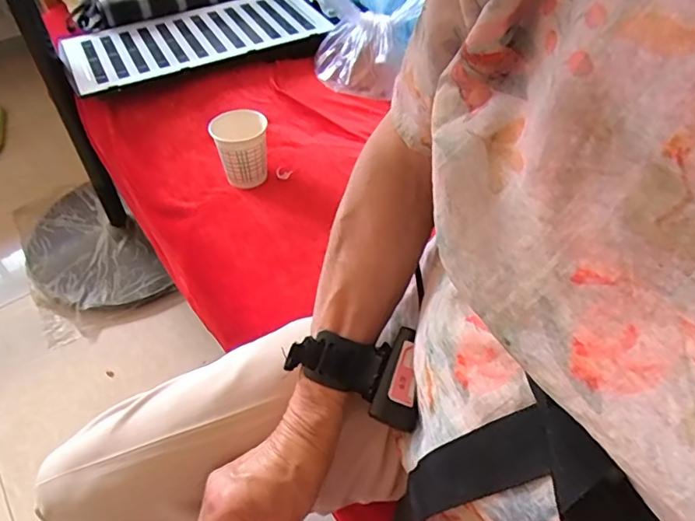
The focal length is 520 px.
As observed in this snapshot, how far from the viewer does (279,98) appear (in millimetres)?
779

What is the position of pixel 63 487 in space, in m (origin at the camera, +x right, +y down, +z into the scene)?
(-0.206, 0.165, 0.363)

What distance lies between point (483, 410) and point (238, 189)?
0.482 metres

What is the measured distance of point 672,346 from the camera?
18.7 cm

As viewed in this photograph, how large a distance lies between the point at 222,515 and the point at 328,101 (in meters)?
0.615

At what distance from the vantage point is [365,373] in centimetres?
37.3

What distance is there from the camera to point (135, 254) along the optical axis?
3.464ft

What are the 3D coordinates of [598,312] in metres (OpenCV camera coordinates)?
(0.096, 0.020, 0.203)

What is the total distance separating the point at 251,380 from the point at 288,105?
0.498 m

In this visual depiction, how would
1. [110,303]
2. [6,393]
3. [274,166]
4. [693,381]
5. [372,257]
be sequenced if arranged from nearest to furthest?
1. [693,381]
2. [372,257]
3. [274,166]
4. [6,393]
5. [110,303]

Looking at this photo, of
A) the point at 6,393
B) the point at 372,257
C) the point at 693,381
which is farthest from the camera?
the point at 6,393

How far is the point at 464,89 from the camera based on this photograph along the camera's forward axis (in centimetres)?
24.0

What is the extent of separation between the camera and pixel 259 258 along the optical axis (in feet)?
1.944

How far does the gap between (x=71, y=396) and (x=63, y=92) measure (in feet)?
1.851

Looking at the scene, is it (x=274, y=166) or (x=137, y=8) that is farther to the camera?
(x=137, y=8)

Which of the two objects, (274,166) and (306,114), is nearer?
(274,166)

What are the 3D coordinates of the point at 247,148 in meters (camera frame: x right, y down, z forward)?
(-0.122, -0.135, 0.619)

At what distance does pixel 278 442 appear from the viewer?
1.171 feet

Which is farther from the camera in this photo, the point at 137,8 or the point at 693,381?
the point at 137,8

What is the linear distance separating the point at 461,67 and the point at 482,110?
21 mm

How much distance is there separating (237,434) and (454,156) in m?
0.271

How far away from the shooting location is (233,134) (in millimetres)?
612

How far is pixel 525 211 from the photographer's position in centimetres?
21.6
